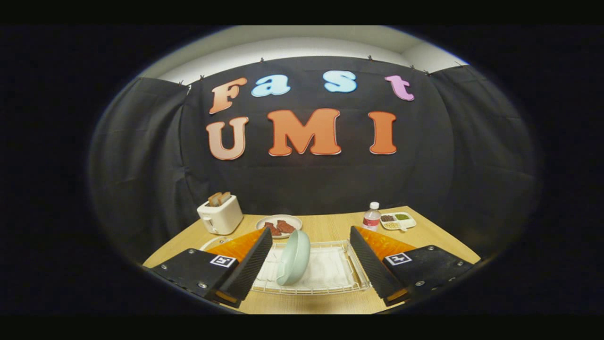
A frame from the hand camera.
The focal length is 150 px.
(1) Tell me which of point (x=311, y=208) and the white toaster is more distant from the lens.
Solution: Point (x=311, y=208)
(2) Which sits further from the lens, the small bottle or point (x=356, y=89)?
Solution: Point (x=356, y=89)
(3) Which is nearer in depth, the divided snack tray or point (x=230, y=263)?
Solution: Point (x=230, y=263)
